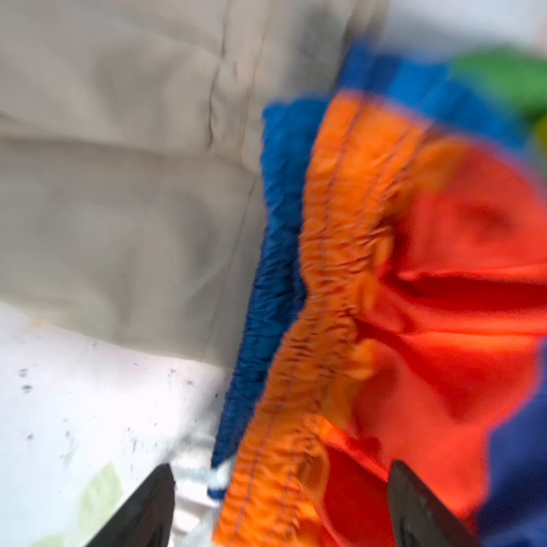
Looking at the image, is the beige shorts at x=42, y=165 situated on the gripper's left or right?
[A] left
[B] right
A
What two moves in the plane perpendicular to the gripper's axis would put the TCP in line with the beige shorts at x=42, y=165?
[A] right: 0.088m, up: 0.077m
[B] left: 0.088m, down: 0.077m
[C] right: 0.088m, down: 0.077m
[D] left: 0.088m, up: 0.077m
D
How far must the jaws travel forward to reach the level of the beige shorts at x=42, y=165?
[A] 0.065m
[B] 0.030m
A
